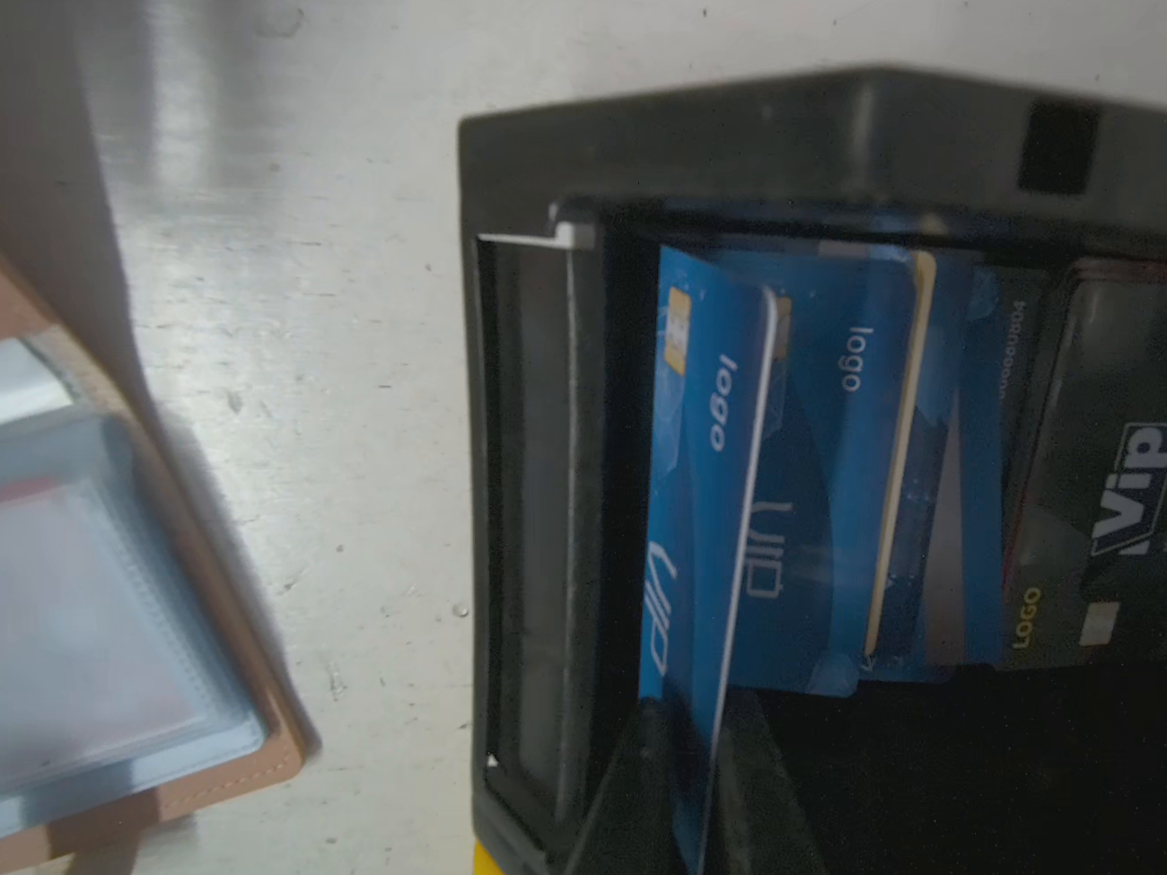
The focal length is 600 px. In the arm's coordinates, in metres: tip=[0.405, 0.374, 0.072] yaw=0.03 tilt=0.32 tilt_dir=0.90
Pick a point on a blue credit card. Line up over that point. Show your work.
Blue credit card: pixel (700, 481)
Spot straight below the gripper: (676, 736)
Offset right in the image ≈ 0.001 m
Offset up in the image ≈ 0.042 m
Image right, in the arm's axes = (cos(yaw), sin(yaw)) = (cos(0.03), sin(0.03)) = (1.000, 0.030)
Image up, in the arm's axes = (-sin(yaw), cos(yaw)) = (-0.030, 1.000)
Move = offset right × image right + offset up × image up = 0.001 × (1.000, 0.030) + 0.042 × (-0.030, 1.000) = (0.000, 0.042) m
Target = tip + move = (0.405, 0.374) + (0.000, 0.042) = (0.405, 0.416) m
Length of the move = √(0.000² + 0.042²) = 0.042 m
Lined up before moving (within 0.02 m)? 0.042 ≥ 0.02, so no
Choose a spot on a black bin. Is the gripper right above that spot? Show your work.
Black bin: pixel (777, 110)
Spot straight below the gripper: (676, 736)
Offset right in the image ≈ 0.002 m
Offset up in the image ≈ 0.082 m
Image right, in the arm's axes = (cos(yaw), sin(yaw)) = (cos(0.03), sin(0.03)) = (1.000, 0.030)
Image up, in the arm's axes = (-sin(yaw), cos(yaw)) = (-0.030, 1.000)
Move = offset right × image right + offset up × image up = 0.002 × (1.000, 0.030) + 0.082 × (-0.030, 1.000) = (0.000, 0.082) m
Target = tip + move = (0.405, 0.374) + (0.000, 0.082) = (0.405, 0.456) m
Length of the move = √(0.000² + 0.082²) = 0.082 m
Lined up (within 0.02 m)? 0.082 ≥ 0.02, so no
